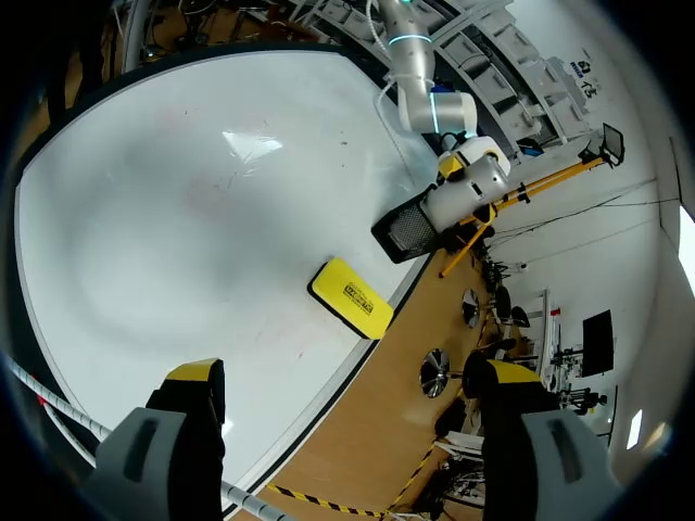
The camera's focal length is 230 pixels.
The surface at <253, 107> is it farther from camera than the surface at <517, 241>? No
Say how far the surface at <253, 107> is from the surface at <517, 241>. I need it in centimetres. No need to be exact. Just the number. 275
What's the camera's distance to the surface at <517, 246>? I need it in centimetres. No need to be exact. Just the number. 216
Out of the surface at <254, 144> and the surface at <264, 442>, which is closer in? surface at <264, 442>
